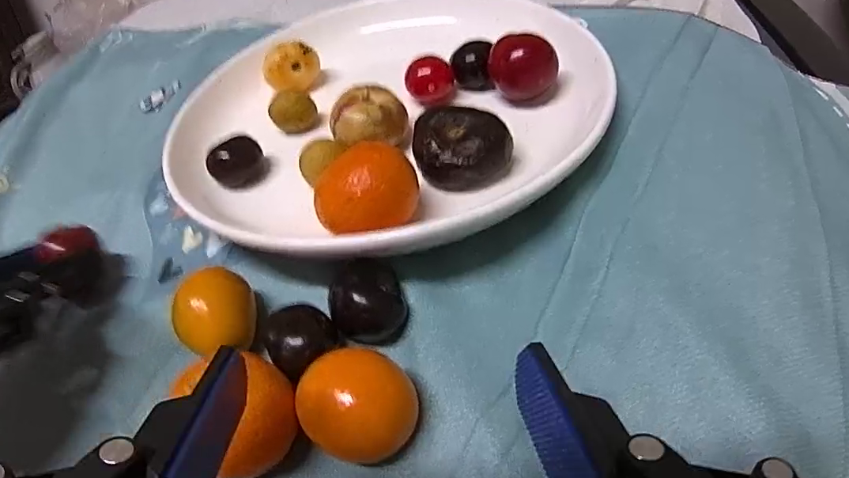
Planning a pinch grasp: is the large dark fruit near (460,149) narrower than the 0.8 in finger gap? Nope.
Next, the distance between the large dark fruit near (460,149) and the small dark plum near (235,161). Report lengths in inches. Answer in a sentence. From the large dark fruit near (460,149) to the small dark plum near (235,161) it is 4.6 in.
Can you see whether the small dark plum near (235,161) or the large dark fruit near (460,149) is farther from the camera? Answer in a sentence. Of the small dark plum near (235,161) and the large dark fruit near (460,149), the one farther from the camera is the small dark plum.
